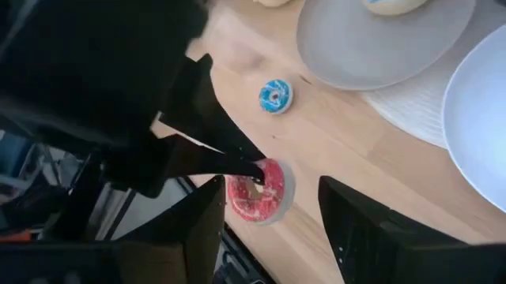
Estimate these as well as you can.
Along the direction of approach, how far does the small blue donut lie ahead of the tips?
Only counting the approach direction, the small blue donut is forward of the fingertip plane by 10 in.
